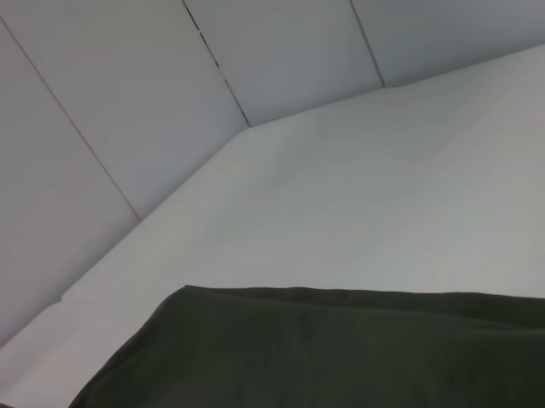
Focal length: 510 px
[request] What's the depth of the point at x=84, y=202 in this frame? Use a full sentence.
[reply] Measured from the camera, the point at x=84, y=202 is 92.6 centimetres away.
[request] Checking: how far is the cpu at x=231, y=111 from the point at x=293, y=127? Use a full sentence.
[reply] The camera can't see the cpu from here.
[request] I'd like the distance from the camera to the point at x=388, y=261. Use a full sentence.
[reply] The z-distance from the camera to the point at x=388, y=261 is 50.3 centimetres.
[request] Point to the pale panelled wall, then give the depth in centimetres.
[reply] x=102, y=102, 96.4 centimetres
